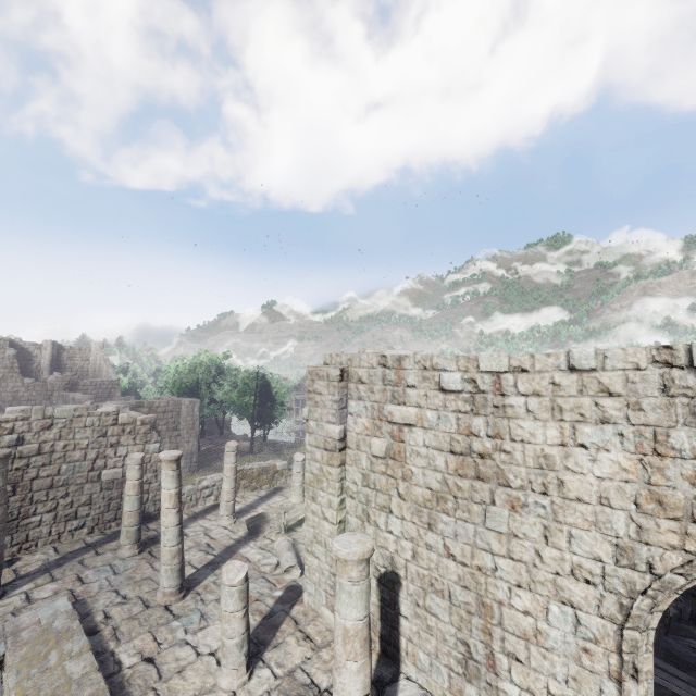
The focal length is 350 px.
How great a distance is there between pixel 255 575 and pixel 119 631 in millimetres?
3586

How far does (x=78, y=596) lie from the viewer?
964 centimetres

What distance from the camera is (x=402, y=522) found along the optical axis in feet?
25.4

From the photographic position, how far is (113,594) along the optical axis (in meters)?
9.77

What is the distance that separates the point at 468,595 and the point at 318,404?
17.0 feet

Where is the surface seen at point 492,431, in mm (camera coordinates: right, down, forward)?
(2725, 1574, 6582)

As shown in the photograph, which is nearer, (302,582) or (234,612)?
(234,612)

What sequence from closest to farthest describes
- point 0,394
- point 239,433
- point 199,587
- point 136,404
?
point 199,587 < point 136,404 < point 0,394 < point 239,433

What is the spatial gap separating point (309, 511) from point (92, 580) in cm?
709

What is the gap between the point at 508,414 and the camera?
6406 mm

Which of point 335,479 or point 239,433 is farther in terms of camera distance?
point 239,433

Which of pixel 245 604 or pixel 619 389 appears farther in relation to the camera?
pixel 245 604

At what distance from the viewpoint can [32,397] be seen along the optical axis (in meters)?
35.9

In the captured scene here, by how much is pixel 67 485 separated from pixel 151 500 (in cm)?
314

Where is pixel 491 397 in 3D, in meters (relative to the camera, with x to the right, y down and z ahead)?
(2.73, 0.94, 6.64)

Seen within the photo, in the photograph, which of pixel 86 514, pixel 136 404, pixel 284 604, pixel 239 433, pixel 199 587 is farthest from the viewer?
pixel 239 433

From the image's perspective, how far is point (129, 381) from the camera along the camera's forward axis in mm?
54281

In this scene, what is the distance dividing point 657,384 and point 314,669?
28.2ft

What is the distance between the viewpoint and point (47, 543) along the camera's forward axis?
12.3 m

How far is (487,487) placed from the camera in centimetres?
656

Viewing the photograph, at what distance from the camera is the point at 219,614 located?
9039 millimetres

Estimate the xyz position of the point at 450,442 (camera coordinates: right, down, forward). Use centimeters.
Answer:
(210, 192, 711)

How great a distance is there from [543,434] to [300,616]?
781 centimetres
